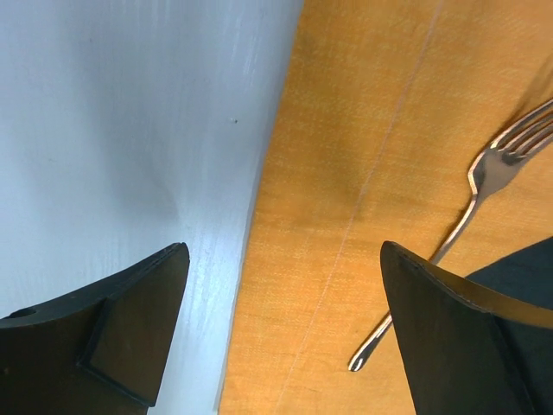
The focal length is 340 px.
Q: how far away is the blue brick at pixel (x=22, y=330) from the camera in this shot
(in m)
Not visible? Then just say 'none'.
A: none
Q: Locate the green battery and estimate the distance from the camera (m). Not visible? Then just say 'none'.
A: none
Q: Estimate depth: pixel (x=325, y=52). (in m)
A: 0.120 m.
Q: the depth at the fork at pixel (x=484, y=177), in m? Not visible? Then just say 'none'.
A: 0.154 m.
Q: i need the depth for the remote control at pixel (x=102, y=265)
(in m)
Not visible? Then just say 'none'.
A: none
